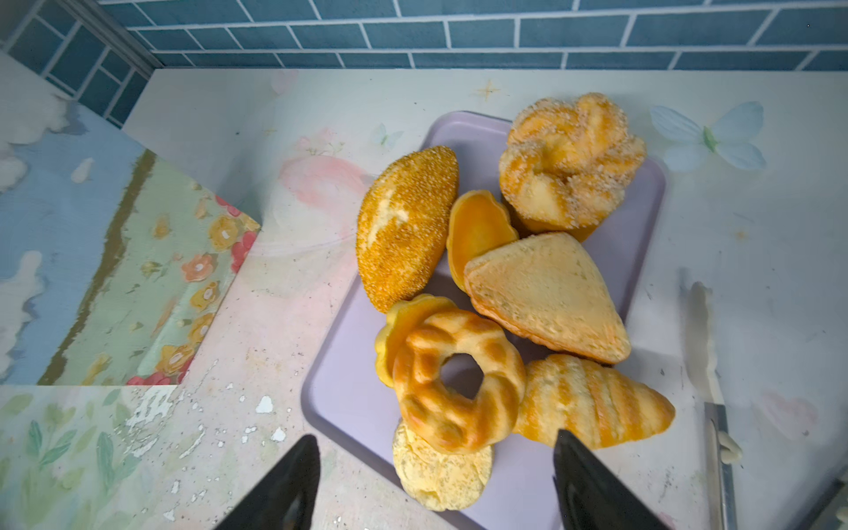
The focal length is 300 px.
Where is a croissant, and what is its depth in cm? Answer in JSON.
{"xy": [592, 403], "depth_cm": 22.2}
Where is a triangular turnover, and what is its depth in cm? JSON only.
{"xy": [546, 294], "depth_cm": 25.7}
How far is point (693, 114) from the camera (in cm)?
33.0
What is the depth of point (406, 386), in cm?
22.9
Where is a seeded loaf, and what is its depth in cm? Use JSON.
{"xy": [403, 224], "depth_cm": 28.2}
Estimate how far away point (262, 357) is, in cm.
35.2
